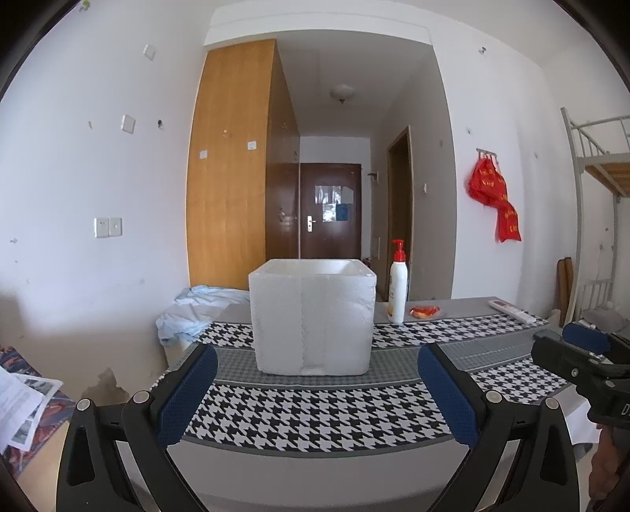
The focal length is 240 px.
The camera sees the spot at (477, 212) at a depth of 138 cm.
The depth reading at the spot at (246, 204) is 151 cm.
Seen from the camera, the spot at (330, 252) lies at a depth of 410 cm.
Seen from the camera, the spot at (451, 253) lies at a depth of 150 cm.
